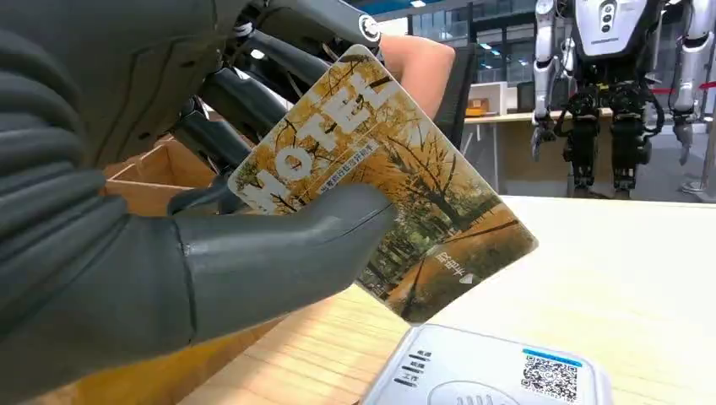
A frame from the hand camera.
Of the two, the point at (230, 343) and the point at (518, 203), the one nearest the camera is the point at (230, 343).
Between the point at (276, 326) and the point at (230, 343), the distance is 39 millimeters.
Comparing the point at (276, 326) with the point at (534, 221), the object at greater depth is the point at (534, 221).
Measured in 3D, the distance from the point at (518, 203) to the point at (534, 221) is 80 millimeters.
